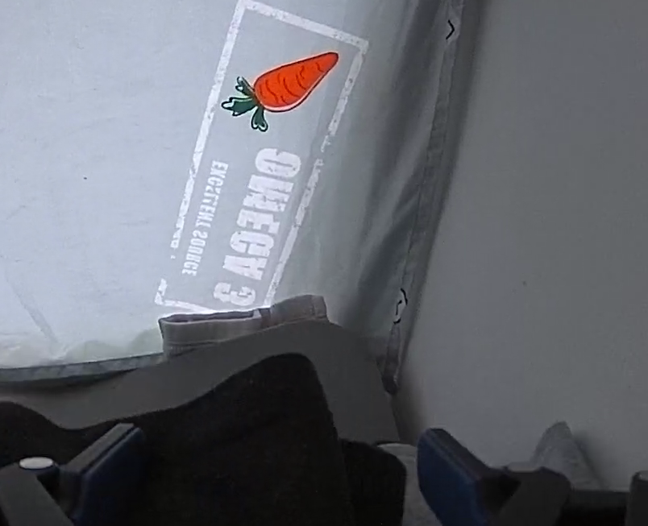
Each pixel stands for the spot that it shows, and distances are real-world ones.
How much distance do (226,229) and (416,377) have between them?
12.9cm

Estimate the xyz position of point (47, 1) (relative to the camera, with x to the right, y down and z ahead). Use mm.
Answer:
(-117, -115, 221)

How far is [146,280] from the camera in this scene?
1.058 ft

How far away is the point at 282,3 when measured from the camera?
25.9cm

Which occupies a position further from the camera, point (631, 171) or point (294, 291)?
point (294, 291)

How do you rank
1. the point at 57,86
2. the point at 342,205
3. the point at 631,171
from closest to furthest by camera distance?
the point at 631,171 → the point at 57,86 → the point at 342,205

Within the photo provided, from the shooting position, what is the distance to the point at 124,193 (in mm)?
287

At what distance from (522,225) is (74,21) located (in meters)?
0.21

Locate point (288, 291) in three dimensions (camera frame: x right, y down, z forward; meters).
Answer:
(-0.021, 0.017, 0.356)

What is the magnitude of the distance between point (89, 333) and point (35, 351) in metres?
0.04

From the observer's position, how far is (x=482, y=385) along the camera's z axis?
0.26 metres

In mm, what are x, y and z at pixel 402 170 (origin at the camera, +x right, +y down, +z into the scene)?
(40, -46, 297)

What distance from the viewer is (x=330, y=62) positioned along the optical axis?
283 mm

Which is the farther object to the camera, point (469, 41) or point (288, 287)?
point (288, 287)

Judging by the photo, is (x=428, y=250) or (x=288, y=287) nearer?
(x=428, y=250)

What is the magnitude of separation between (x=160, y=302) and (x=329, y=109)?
14.3 cm

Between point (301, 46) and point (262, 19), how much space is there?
0.078ft

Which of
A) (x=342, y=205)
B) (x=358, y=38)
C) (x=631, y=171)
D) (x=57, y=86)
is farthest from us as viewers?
(x=342, y=205)

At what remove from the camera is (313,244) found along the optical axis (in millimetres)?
341

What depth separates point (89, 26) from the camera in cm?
23.5

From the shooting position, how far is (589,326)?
0.20 meters

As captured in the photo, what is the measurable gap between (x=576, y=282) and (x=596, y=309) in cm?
1.5

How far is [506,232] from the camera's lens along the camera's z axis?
0.812 ft
